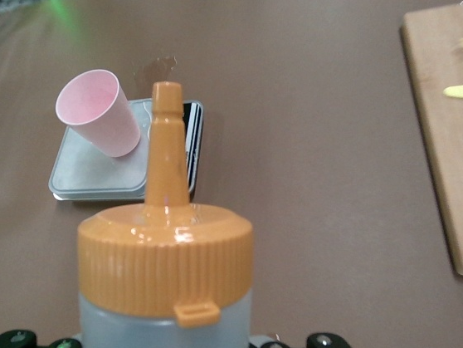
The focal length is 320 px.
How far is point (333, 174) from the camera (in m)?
0.363
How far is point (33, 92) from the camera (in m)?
0.578
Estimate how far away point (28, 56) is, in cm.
63.0
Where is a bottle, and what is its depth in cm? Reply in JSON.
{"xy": [167, 261], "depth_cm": 7.5}
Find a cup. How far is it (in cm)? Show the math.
Pixel: (91, 103)
Endpoints: (84, 137), (120, 89)
Size in pixels = √((120 - 84)² + (137 - 89)²) = 60 px
Physical size ≈ 6.7 cm
Depth = focal length × physical size / size in pixels = 320 × 6.7 / 60 = 35.7 cm
